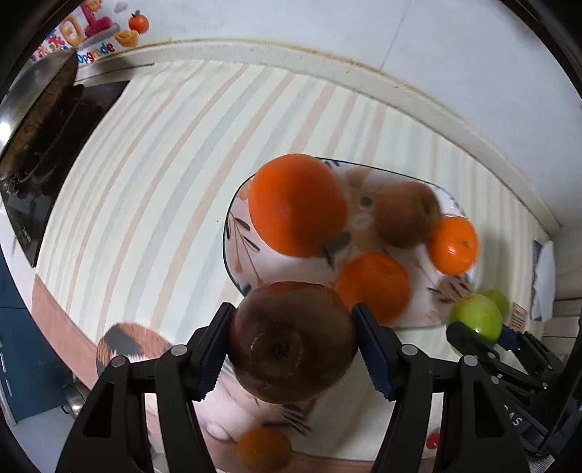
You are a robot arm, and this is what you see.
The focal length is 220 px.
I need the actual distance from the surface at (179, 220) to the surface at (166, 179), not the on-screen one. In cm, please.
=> 5.8 cm
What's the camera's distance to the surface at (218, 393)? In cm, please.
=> 18.4 cm
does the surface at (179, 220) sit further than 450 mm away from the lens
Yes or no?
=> no
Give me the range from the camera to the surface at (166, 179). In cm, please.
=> 22.3 cm
